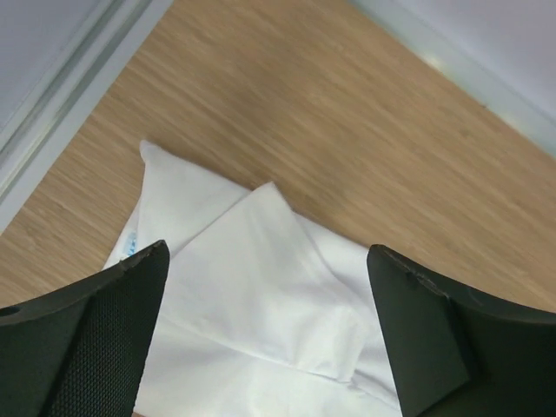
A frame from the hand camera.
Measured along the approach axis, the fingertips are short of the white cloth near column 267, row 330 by 0.025 m.
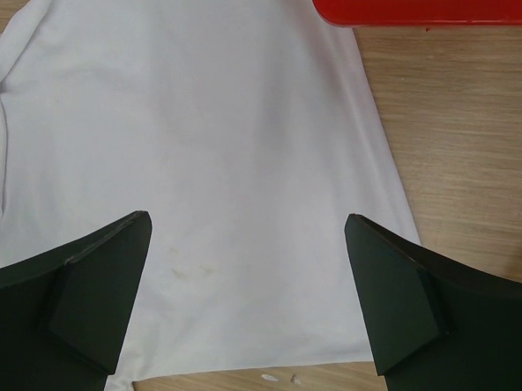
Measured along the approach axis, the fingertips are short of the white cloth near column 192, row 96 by 0.173 m.
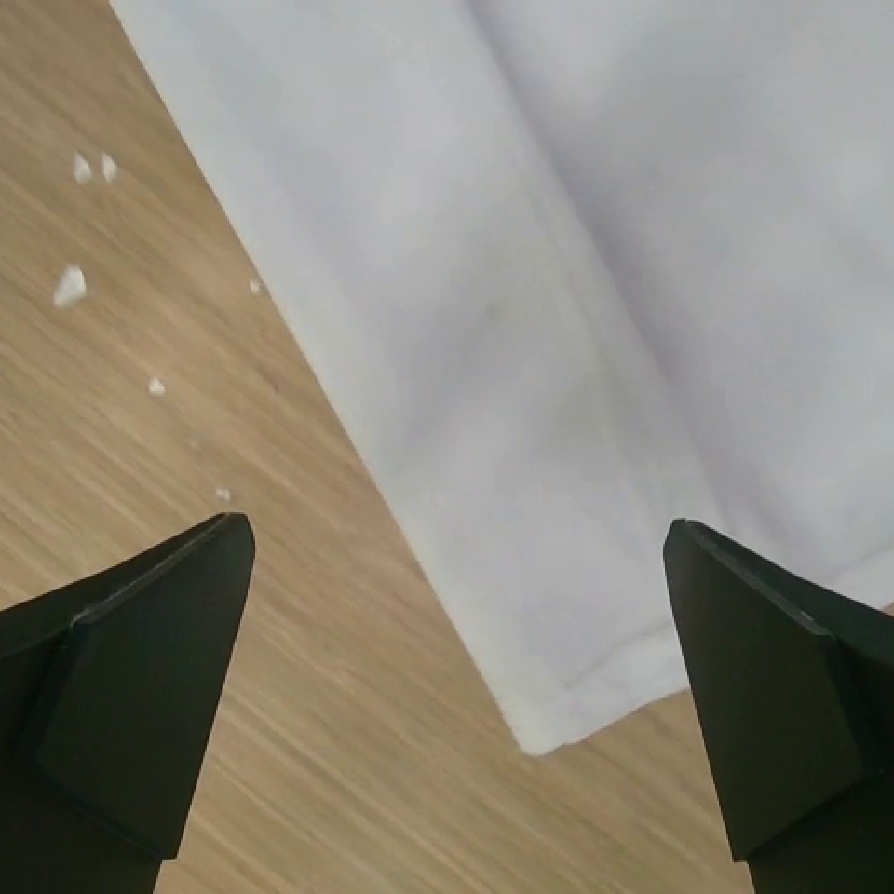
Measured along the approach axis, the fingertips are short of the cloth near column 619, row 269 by 0.110 m.
